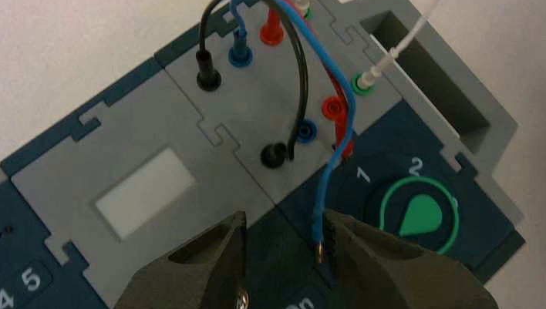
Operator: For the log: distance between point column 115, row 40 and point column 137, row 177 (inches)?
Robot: About 6.2 in.
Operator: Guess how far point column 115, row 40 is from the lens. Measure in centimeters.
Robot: About 27.2 cm.
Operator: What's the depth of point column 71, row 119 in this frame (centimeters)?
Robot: About 17.4 cm.
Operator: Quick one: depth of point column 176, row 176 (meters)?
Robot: About 0.175 m.
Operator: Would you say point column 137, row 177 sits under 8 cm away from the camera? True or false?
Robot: False.
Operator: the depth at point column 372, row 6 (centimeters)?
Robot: About 20.6 cm.
